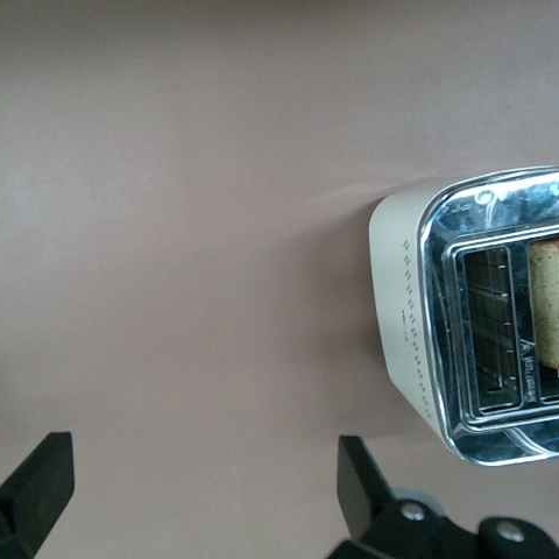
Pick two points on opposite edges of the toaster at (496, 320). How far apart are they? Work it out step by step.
Actual span ≈ 24.4 cm
Edges: (482, 176), (510, 462)
Span in pixels = sqrt((510 - 482)^2 + (462 - 176)^2) = 287 px
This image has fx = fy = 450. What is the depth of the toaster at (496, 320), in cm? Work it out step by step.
Distance from the camera = focal length * actual span / span in pixels = 450 * 24.4 / 287 = 38.3 cm
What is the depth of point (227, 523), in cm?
59.6
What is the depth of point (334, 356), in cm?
55.9
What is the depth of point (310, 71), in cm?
50.8
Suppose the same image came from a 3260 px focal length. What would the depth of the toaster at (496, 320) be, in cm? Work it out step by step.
Distance from the camera = focal length * actual span / span in pixels = 3260 * 24.4 / 287 = 277.2 cm
